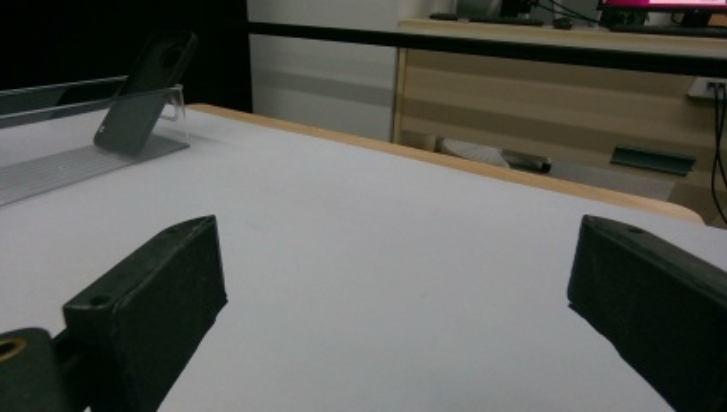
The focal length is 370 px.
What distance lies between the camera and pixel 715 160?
1132 millimetres

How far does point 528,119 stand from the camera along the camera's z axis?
4.432ft

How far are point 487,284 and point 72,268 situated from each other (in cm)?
28.3

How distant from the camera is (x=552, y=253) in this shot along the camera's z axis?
28.9 centimetres

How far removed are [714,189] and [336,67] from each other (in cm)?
139.9

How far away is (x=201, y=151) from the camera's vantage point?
17.85 inches

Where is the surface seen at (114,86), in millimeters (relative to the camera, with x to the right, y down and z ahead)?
(-300, -144, 447)

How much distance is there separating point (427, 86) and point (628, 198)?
1.138m

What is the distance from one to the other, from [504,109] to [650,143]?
0.470m

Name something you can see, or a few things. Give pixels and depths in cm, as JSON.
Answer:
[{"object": "phone case", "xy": [141, 95], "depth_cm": 39.0}, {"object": "tray", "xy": [52, 169], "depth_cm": 34.4}]

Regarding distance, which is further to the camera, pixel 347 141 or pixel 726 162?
pixel 726 162

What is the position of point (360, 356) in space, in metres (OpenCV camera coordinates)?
(-0.001, 0.080, 0.199)

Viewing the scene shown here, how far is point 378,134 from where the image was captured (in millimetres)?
1626

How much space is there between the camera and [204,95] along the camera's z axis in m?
1.380

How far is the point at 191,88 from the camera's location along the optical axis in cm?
132.3

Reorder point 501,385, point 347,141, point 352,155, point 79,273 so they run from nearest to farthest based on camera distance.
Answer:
point 501,385 → point 79,273 → point 352,155 → point 347,141

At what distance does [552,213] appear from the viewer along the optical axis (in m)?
0.345

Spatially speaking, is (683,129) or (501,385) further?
(683,129)
